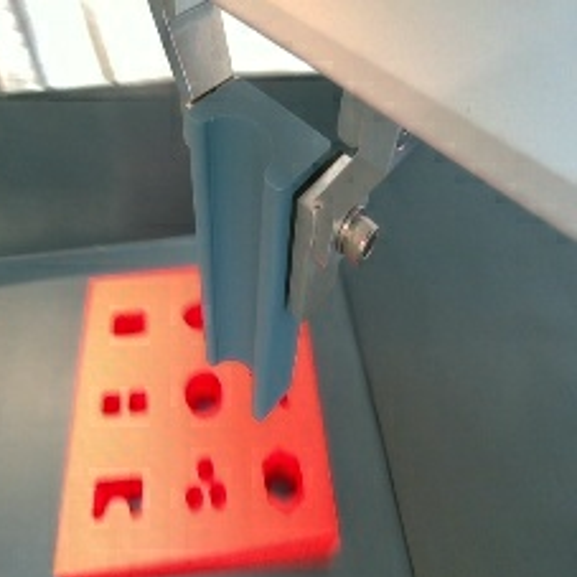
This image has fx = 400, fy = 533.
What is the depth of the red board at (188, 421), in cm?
36.6
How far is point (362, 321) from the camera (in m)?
0.46
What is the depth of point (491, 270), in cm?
36.1
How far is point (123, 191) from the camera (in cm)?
48.8
